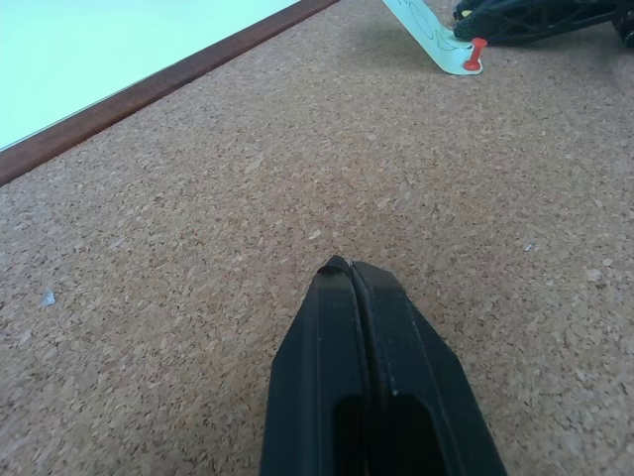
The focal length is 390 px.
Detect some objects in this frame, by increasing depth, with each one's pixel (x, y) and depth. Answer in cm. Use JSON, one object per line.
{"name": "red push pin", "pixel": [474, 64], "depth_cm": 17.7}
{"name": "light green paper strip", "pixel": [450, 53], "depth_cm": 18.8}

